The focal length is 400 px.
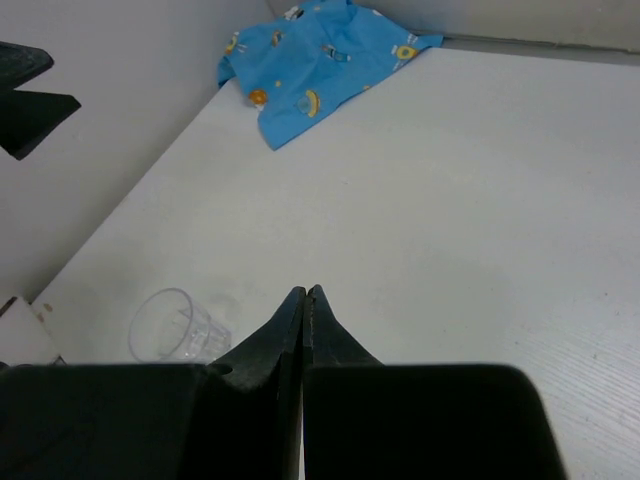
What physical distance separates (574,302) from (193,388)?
404 mm

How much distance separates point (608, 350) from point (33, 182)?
78.2 centimetres

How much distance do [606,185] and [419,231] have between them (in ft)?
0.628

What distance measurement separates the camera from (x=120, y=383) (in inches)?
1.30

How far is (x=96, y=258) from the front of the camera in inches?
26.01

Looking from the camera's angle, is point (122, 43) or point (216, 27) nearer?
point (122, 43)

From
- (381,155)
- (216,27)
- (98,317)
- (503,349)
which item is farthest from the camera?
(216,27)

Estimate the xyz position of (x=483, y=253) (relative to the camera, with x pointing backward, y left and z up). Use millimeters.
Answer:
(-410, -168, -11)

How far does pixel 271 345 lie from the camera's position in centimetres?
8.8

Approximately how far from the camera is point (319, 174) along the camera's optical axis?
0.560 metres

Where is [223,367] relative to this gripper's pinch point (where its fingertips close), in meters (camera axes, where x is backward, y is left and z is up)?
(0.078, 0.013, -0.003)

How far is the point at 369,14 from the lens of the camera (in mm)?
636

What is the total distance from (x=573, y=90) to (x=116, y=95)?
0.681 meters

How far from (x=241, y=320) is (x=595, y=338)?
0.366 m

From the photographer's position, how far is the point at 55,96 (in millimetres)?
372

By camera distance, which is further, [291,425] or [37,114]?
[37,114]

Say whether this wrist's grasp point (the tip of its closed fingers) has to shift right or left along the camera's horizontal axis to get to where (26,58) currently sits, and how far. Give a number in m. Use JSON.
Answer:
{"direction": "left", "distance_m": 0.215}

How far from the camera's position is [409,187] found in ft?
1.600

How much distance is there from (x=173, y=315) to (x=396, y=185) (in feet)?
1.042

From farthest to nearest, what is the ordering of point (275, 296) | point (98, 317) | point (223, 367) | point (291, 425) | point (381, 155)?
point (98, 317)
point (381, 155)
point (275, 296)
point (223, 367)
point (291, 425)

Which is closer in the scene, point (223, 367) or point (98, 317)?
point (223, 367)

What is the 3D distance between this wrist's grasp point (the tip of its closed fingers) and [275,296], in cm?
34.1

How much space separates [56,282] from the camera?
66.7cm

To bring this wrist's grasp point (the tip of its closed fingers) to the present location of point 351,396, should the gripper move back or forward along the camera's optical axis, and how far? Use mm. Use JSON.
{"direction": "back", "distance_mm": 117}

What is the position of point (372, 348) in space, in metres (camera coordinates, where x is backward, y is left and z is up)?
(-0.405, -0.052, -0.108)

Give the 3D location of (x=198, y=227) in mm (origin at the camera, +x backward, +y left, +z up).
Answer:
(-605, 189, 24)

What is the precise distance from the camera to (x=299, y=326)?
101 millimetres
